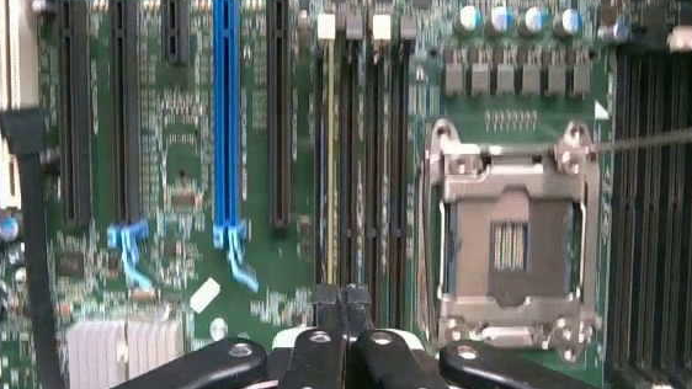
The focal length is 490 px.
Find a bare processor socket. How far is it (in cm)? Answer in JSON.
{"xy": [511, 245], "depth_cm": 20.0}
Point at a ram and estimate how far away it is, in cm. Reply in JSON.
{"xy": [330, 160], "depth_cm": 19.7}
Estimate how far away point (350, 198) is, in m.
0.198
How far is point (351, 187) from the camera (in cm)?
19.8
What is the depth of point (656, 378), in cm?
19.7
